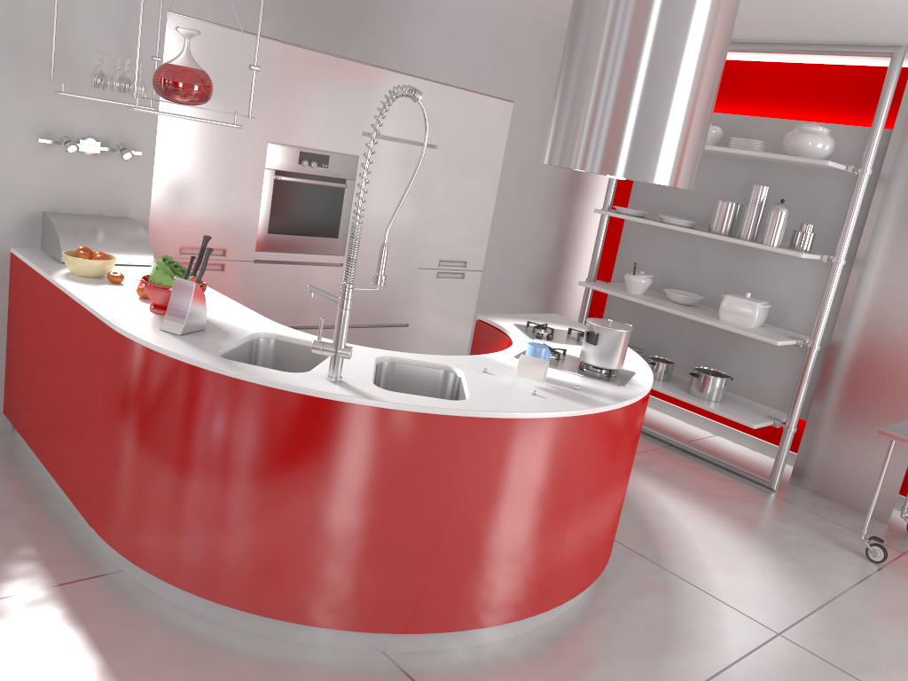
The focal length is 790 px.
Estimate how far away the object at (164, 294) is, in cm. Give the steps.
Edge pixels: (141, 283), (204, 291)
True size ≈ 23.7 cm
Apparent size = √((204 − 141)² + (291 − 283)²) = 64 px
Distance = focal length × true size ÷ apparent size = 790 × 23.7 ÷ 64 = 292.5 cm
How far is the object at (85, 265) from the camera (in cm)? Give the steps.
Edge pixels: (62, 259), (115, 264)
True size ≈ 22.1 cm
Apparent size = √((115 − 62)² + (264 − 259)²) = 53 px
Distance = focal length × true size ÷ apparent size = 790 × 22.1 ÷ 53 = 329.4 cm
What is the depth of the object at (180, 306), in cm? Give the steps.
Edge pixels: (179, 277), (179, 335)
True size ≈ 19.7 cm
Apparent size = 335 − 277 = 58 px
Distance = focal length × true size ÷ apparent size = 790 × 19.7 ÷ 58 = 268.3 cm
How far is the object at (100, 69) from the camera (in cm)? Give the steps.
Edge pixels: (100, 51), (100, 89)
True size ≈ 15.0 cm
Apparent size = 89 − 51 = 38 px
Distance = focal length × true size ÷ apparent size = 790 × 15.0 ÷ 38 = 311.8 cm
